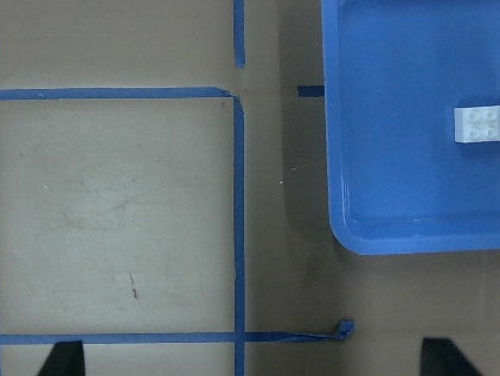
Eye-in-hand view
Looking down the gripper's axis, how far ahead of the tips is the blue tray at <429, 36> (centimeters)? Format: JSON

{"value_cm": 37.8}

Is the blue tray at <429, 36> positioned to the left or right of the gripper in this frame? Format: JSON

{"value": "right"}

